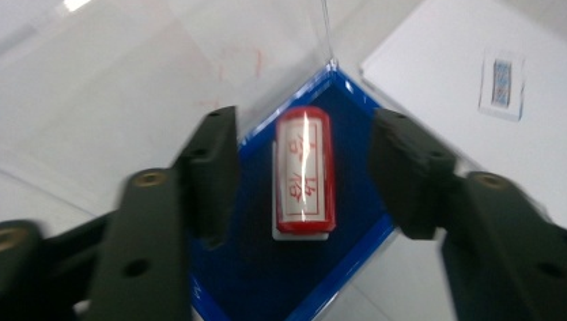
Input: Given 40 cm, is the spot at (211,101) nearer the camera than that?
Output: yep
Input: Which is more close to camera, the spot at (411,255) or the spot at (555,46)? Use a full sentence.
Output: In the comparison between the spot at (411,255) and the spot at (555,46), the closer to the camera is the spot at (411,255).
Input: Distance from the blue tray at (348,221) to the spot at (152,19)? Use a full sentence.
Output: Measured in 3D, the distance from the spot at (152,19) to the blue tray at (348,221) is 17.2 cm.
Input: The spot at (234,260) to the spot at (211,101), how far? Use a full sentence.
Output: The distance from the spot at (234,260) to the spot at (211,101) is 9.1 cm.
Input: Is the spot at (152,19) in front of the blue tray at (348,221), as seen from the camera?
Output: nope
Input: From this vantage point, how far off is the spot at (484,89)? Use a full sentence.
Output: The range from the camera to the spot at (484,89) is 17.2 cm.
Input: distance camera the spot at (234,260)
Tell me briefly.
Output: The depth of the spot at (234,260) is 13.4 cm.
